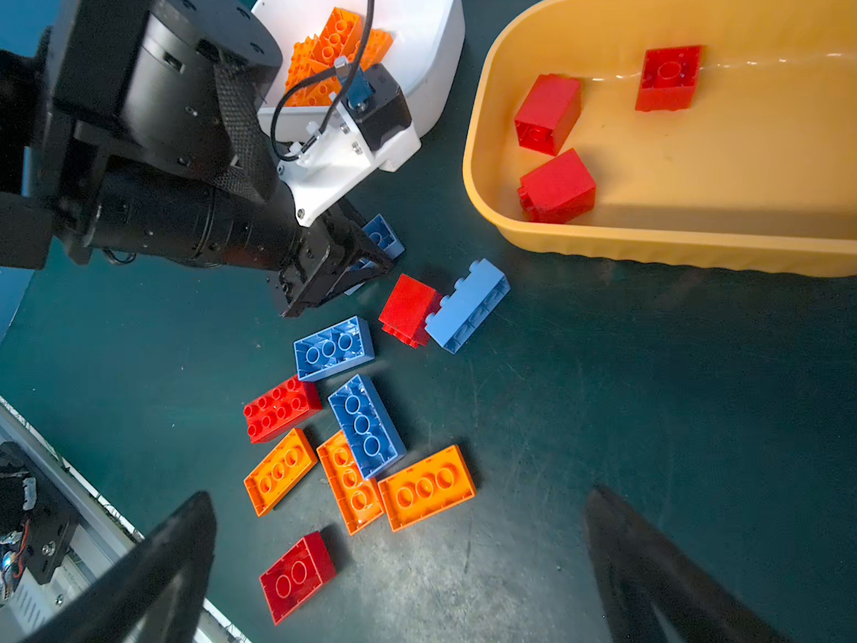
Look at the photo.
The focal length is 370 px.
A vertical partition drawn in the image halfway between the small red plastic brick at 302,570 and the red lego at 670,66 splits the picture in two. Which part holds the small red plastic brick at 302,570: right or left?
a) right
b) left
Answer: b)
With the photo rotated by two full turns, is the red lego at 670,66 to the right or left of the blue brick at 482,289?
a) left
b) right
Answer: b)
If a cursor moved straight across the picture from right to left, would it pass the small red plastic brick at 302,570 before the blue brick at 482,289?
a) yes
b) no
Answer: b)
